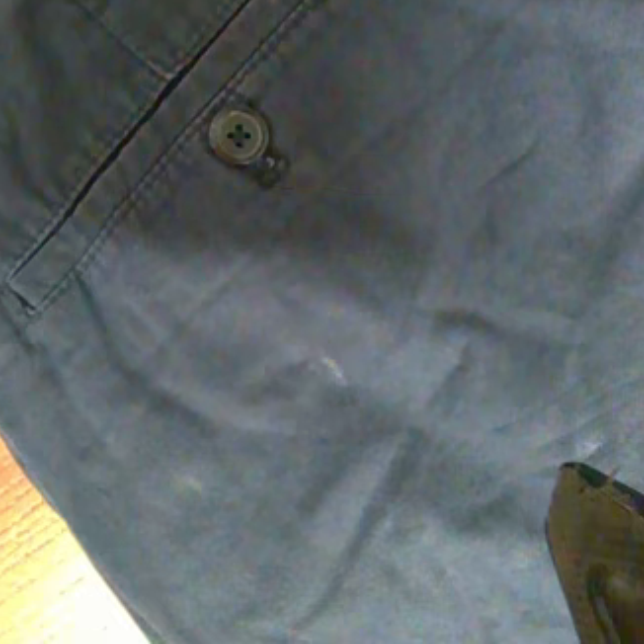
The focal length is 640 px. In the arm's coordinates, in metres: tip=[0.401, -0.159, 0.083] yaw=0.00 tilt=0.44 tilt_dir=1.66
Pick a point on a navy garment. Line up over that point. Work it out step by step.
Navy garment: at (297, 358)
Going straight down, the gripper lands at: (239, 422)
Offset right in the picture ≈ 0.015 m
Offset up in the picture ≈ 0.018 m
Picture right, in the arm's axes = (cos(yaw), sin(yaw)) = (cos(0.00), sin(0.00)) = (1.000, 0.000)
Picture up, in the arm's axes = (-sin(yaw), cos(yaw)) = (0.000, 1.000)
Move = offset right × picture right + offset up × picture up = 0.015 × (1.000, 0.000) + 0.018 × (0.000, 1.000) = (0.015, 0.018) m
New position = tip + move = (0.401, -0.159) + (0.015, 0.018) = (0.416, -0.141) m
Distance to move = √(0.015² + 0.018²) = 0.023 m
Lined up before moving (within 0.02 m)? 0.023 ≥ 0.02, so no
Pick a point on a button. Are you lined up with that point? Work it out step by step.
Button: at (240, 127)
Going straight down, the gripper lands at: (239, 422)
Offset right in the picture ≈ -0.001 m
Offset up in the picture ≈ 0.077 m
Picture right, in the arm's axes = (cos(yaw), sin(yaw)) = (cos(0.00), sin(0.00)) = (1.000, 0.000)
Picture up, in the arm's axes = (-sin(yaw), cos(yaw)) = (0.000, 1.000)
Move = offset right × picture right + offset up × picture up = -0.001 × (1.000, 0.000) + 0.077 × (0.000, 1.000) = (-0.001, 0.077) m
New position = tip + move = (0.401, -0.159) + (-0.001, 0.077) = (0.400, -0.082) m
Distance to move = √((-0.001)² + 0.077²) = 0.077 m
Lined up (within 0.02 m)? 0.077 ≥ 0.02, so no
